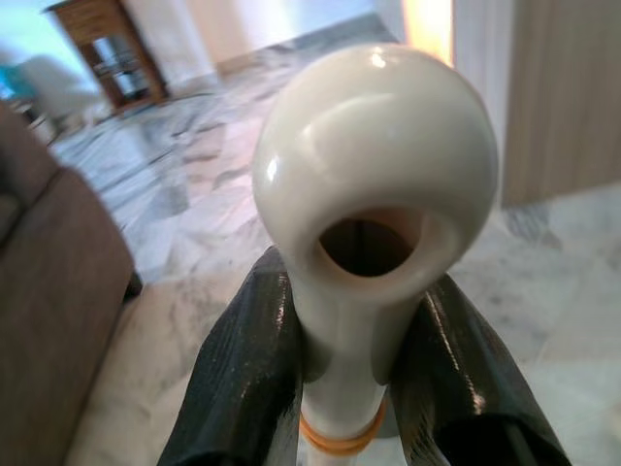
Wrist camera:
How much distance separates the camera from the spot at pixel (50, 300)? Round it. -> 0.86 m
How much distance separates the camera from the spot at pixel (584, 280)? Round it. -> 0.90 m
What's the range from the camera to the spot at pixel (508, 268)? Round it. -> 0.97 m
